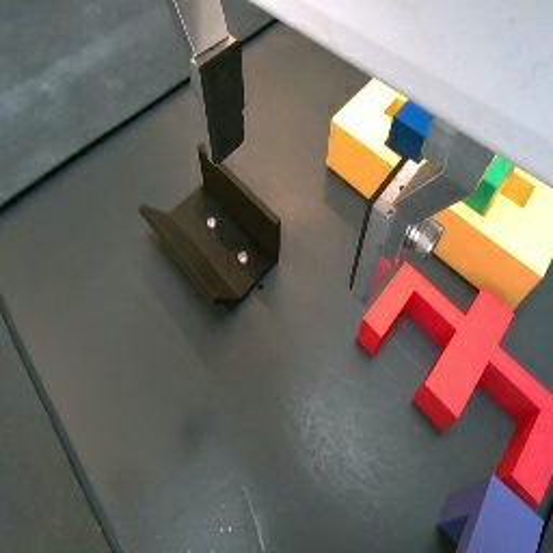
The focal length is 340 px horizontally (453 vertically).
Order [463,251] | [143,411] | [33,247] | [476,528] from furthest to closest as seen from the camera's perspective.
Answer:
[33,247], [463,251], [143,411], [476,528]

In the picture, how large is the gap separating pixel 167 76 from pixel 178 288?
0.266 meters

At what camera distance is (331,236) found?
37.4 cm

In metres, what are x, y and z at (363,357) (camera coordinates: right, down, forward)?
(0.087, 0.057, 0.314)

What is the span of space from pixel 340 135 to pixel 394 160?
0.218ft

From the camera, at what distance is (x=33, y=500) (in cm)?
23.8

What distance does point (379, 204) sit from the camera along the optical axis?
0.103 metres

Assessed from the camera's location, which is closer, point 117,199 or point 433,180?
point 433,180

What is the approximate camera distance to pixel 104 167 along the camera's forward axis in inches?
16.66

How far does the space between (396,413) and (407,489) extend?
4.5 cm

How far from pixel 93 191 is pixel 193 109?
0.158 m

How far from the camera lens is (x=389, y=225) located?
0.332ft

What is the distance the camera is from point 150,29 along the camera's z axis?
0.490 meters

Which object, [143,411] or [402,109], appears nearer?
[143,411]

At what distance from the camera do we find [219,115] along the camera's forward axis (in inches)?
5.99

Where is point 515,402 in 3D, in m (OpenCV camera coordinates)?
(0.205, 0.080, 0.279)

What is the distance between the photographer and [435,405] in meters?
0.274

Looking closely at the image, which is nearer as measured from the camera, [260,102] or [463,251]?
[463,251]

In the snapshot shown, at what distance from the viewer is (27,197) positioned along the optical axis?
402 mm

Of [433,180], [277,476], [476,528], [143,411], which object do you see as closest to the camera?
[433,180]

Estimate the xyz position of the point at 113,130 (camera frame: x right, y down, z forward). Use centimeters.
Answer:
(-21.2, -14.8, 45.3)

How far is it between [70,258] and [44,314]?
0.053m

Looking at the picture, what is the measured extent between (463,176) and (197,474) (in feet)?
0.848
